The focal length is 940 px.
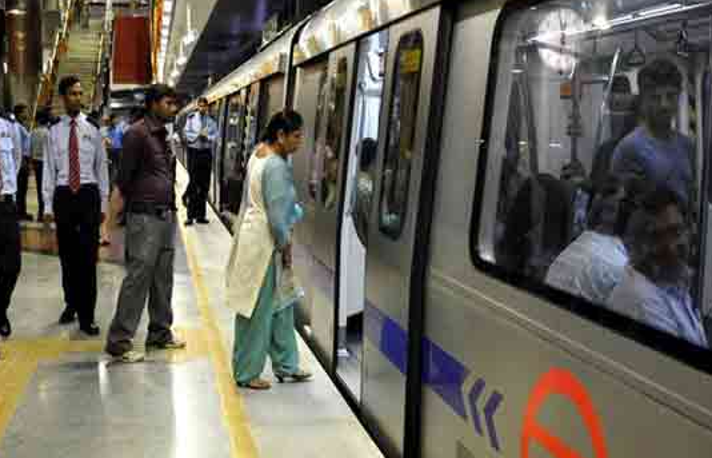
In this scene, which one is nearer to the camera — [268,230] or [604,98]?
[604,98]

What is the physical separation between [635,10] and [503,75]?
0.81 m

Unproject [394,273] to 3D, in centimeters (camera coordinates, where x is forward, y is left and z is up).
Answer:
(418, -17, -20)

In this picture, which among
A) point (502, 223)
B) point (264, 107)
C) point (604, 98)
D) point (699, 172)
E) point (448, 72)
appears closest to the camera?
point (699, 172)

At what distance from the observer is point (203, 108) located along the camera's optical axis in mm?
14015

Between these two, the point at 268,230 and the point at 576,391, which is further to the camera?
the point at 268,230

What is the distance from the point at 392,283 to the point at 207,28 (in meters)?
18.1

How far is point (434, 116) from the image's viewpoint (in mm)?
3839

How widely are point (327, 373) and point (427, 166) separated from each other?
246 centimetres

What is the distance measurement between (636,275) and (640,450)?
0.46m

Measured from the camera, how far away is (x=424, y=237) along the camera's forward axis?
3.86 metres

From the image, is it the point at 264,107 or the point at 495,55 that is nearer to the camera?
the point at 495,55

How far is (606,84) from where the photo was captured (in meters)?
2.68

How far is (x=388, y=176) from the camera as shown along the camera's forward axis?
14.6ft

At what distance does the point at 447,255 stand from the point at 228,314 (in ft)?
13.9

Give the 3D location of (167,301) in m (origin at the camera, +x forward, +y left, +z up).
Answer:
(6.28, 1.26, -0.48)

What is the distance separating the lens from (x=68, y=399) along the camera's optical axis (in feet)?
16.9

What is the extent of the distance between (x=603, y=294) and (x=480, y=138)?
1.00m

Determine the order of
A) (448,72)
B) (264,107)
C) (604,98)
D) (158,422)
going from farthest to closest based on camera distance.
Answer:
(264,107)
(158,422)
(448,72)
(604,98)

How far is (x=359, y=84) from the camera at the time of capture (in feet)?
18.1

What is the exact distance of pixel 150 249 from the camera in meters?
5.89

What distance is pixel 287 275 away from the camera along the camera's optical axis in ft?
17.8

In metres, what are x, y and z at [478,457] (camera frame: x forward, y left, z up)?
(3.29, -0.43, -0.80)
